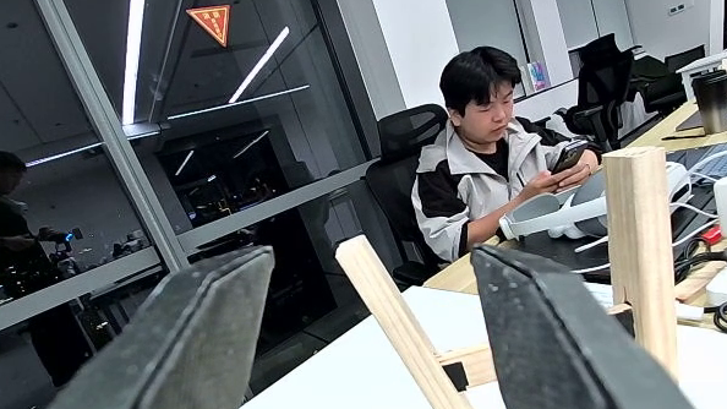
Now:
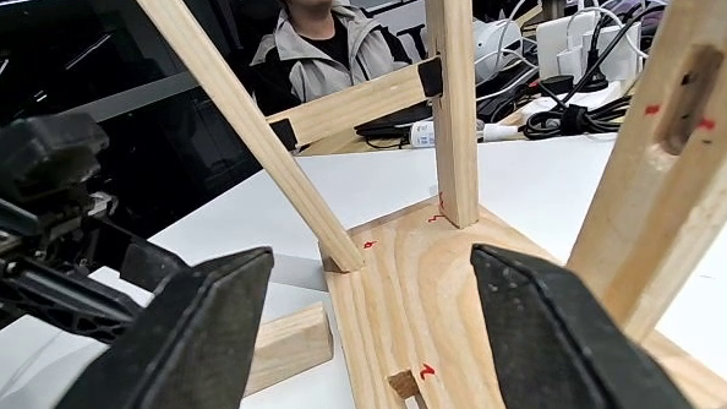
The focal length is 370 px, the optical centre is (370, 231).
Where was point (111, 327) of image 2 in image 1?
out of view
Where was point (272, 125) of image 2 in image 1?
[446, 369]
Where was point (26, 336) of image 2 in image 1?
out of view
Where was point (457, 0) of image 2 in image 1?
[657, 268]
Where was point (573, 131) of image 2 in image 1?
out of view
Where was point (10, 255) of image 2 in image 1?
out of view
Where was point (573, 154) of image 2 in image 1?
out of view
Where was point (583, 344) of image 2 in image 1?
on the gripper
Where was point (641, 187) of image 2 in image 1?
out of view
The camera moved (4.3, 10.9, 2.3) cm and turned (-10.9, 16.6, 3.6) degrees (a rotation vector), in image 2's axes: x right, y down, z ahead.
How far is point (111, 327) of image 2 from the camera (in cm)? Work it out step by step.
Same point in image 1: out of view, so can't triangulate
Depth by eye ≈ 17.1 cm
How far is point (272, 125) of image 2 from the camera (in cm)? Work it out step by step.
Same point in image 1: (446, 369)
Lens distortion: small
Without the rotation = (446, 369) rotated by (10.9, -16.6, -3.6) degrees = (342, 290)
Disparity in y = 290 − 125 = 165 px
Pixels from centre = 290 − 231 = 59 px
Depth = (focal length × move down − pixels from centre × move ahead) / disparity = (370 × 10.9 − 59 × 2.3) / 165 = (4033 − 135.7) / 165 = 3897.3 / 165 = 23.6 cm
